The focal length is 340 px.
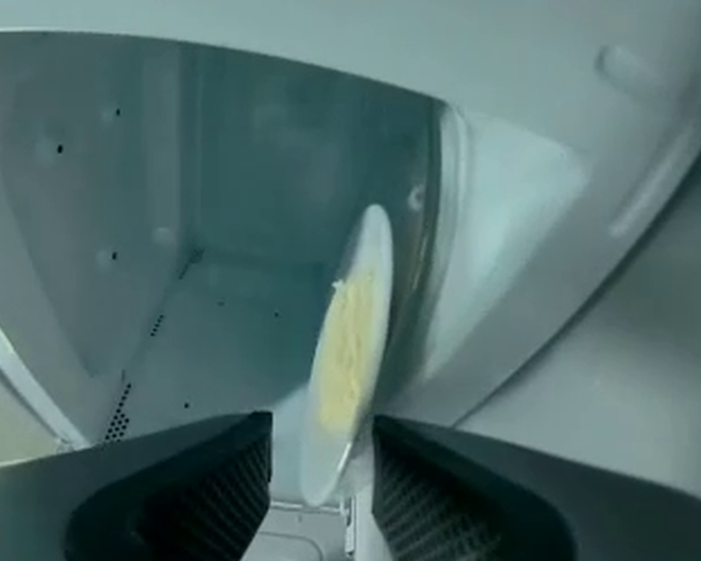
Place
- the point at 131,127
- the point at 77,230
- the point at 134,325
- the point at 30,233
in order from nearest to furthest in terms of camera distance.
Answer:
the point at 30,233, the point at 77,230, the point at 131,127, the point at 134,325

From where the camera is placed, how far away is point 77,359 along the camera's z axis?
176mm

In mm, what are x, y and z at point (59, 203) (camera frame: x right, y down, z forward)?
(-152, -38, 140)

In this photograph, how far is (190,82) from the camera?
0.253m

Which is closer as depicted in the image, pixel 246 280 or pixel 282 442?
pixel 282 442

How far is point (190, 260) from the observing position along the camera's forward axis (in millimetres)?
374

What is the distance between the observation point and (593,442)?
0.098 metres

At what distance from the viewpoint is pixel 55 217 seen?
0.138 metres

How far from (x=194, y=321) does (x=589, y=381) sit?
12.87 inches

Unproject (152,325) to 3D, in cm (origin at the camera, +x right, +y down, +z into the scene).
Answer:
(-18.8, 4.6, 29.5)

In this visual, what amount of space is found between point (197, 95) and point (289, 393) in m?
0.290

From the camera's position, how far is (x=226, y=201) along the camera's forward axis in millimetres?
355

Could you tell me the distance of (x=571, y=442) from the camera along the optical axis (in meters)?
0.106

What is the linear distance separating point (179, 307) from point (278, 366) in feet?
0.392

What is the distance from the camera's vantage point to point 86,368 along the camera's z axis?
188mm

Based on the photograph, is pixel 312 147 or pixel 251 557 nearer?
pixel 251 557

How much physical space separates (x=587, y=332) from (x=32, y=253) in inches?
9.18

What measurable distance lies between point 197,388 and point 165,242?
0.150 meters

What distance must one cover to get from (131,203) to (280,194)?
6.34 inches

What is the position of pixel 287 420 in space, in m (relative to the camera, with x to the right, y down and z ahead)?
(-0.053, 0.123, 0.287)

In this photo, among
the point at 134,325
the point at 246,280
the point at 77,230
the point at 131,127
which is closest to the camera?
the point at 77,230

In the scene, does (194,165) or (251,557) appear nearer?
(251,557)

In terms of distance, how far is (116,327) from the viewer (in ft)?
0.762
